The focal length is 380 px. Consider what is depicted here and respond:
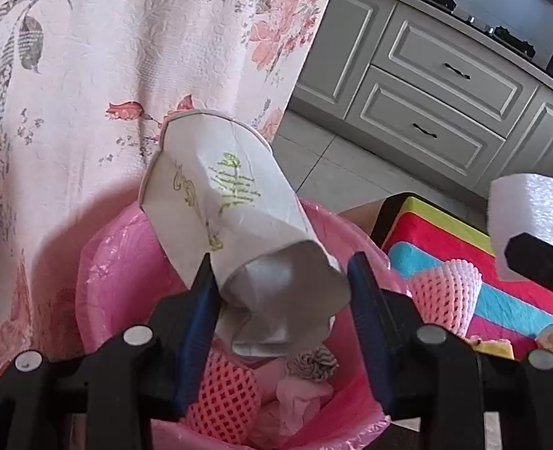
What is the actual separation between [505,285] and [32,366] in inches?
21.64

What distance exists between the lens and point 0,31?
4.22 inches

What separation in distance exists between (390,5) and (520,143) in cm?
87.6

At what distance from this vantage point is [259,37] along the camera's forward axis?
365 mm

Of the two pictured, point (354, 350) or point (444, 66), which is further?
point (444, 66)

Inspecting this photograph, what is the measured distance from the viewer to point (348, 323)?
0.353m

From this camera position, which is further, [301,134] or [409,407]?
[301,134]

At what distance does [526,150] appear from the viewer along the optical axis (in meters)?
1.484

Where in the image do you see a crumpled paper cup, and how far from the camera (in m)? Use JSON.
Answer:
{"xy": [232, 221], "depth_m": 0.121}

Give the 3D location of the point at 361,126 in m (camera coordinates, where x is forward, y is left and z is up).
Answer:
(1.766, -0.415, 0.473)

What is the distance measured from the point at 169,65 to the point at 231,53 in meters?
0.054

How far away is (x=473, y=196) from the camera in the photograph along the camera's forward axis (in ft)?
5.697

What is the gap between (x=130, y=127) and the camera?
10.48 inches

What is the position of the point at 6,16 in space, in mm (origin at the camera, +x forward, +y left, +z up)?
(109, 113, 80)

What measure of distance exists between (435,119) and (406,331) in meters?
1.741

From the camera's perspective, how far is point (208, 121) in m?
0.152

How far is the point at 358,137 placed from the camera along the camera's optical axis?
1812 mm

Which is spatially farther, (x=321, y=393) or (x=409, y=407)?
(x=321, y=393)

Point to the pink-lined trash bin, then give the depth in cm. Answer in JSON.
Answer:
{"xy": [114, 258], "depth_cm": 25.1}
